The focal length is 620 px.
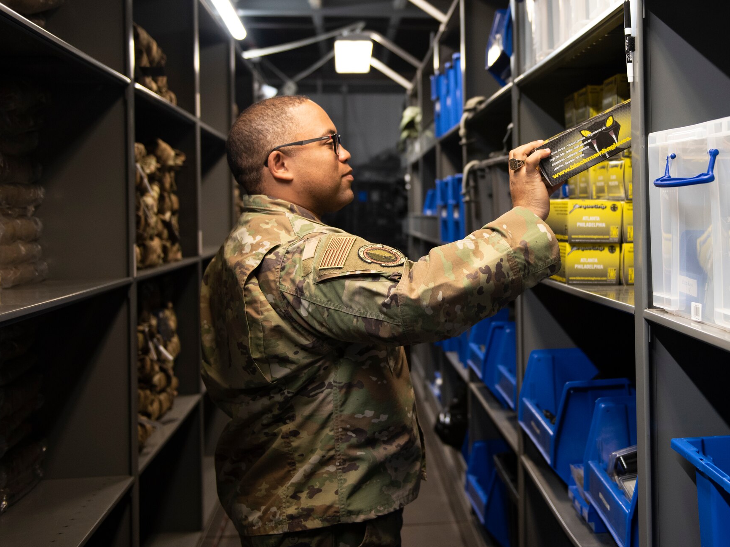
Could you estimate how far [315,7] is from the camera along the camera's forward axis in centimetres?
492

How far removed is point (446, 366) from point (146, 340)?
2267mm

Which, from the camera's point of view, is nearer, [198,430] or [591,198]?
[591,198]

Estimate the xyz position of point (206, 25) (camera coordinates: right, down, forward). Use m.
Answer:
(-0.87, -1.36, 3.40)

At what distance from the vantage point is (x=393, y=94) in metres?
7.37

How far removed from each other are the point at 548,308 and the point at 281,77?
18.8 ft

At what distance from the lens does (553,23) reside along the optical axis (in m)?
1.77

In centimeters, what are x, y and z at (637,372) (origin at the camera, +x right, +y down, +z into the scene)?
(52, 19, 118)

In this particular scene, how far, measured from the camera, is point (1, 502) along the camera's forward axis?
1.67 meters

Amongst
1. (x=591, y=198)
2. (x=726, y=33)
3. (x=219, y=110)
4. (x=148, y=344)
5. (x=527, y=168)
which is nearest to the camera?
(x=726, y=33)

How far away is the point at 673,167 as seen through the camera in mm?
1039

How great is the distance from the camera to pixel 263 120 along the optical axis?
1584mm

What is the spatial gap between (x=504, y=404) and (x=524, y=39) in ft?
4.79

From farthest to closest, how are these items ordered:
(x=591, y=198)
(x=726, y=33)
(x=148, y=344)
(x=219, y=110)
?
(x=219, y=110)
(x=148, y=344)
(x=591, y=198)
(x=726, y=33)

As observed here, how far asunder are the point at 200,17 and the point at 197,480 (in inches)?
91.2

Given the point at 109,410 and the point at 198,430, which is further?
the point at 198,430

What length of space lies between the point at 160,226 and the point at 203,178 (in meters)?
1.10

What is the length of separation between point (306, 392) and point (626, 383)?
91cm

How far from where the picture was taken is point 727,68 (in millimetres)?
1128

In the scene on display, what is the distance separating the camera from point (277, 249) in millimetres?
1376

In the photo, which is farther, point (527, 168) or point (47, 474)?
point (47, 474)

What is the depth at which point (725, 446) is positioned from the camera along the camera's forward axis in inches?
42.5

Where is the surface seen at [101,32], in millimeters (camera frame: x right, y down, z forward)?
(-814, -747, 1918)
